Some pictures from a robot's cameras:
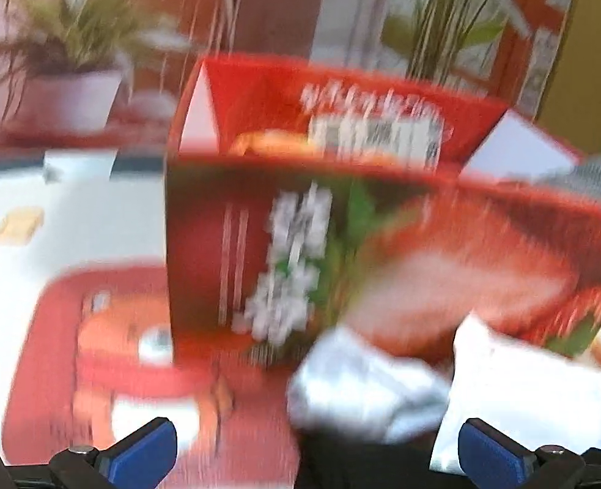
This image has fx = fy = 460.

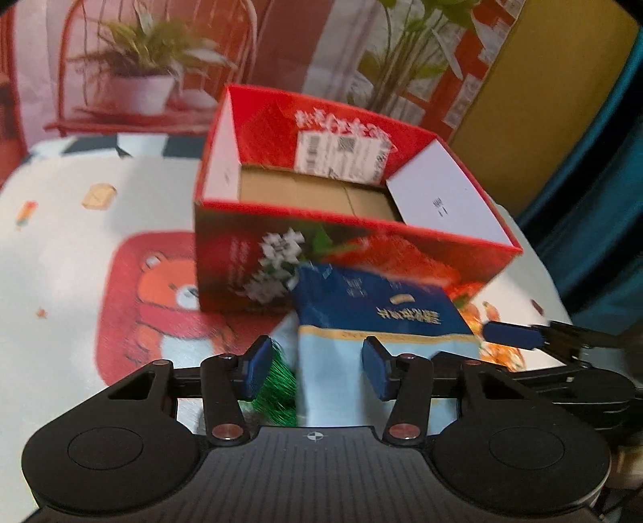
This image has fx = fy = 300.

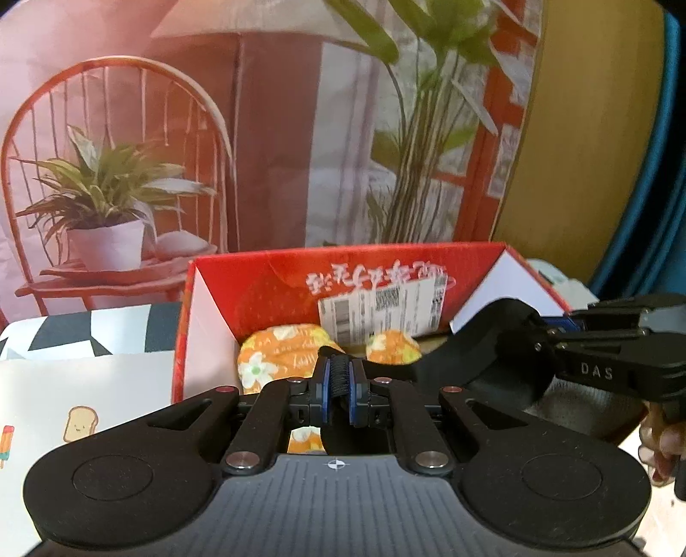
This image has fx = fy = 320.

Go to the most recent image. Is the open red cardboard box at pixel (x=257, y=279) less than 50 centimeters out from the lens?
yes
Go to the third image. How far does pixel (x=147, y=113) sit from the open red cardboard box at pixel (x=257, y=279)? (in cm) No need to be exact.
about 30 centimeters
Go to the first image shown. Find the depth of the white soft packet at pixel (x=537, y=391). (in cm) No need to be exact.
about 22 centimeters
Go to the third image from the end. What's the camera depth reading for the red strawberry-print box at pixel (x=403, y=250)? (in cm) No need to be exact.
about 22 centimeters
